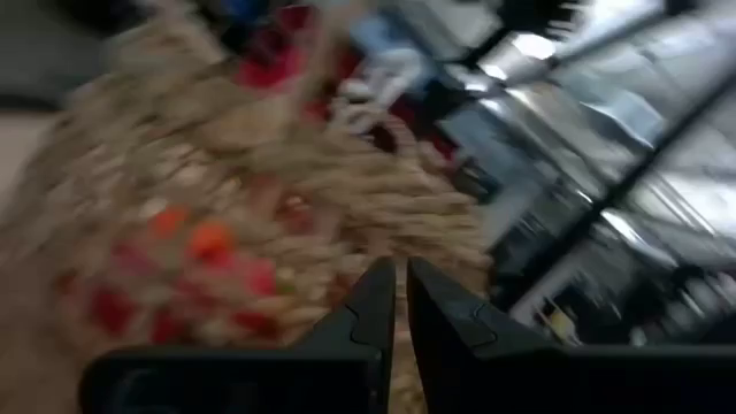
- Find the distance between point (173,334) and point (260,151). Measure in millimetres. Format: JSON
- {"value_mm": 72}
- Work out how far point (281,162) is from the camera's viewpoint. Measure in millimetres. Format: JSON
- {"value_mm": 145}
- Depth estimate for point (260,151), please. Measure in millimetres. Format: JSON
- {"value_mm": 140}
- Estimate depth: point (130,327). Measure in millimetres. Format: JSON
- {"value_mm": 130}
- Work out which of point (173,334) and point (148,66) is closer to the camera. Format: JSON
- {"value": "point (173,334)"}
- Tell me the distance from the viewpoint to point (190,70). Measure in millimetres. Format: JSON
- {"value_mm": 157}
- What's the depth of point (175,193) in this frame, in millimetres? Format: JSON
- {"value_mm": 137}
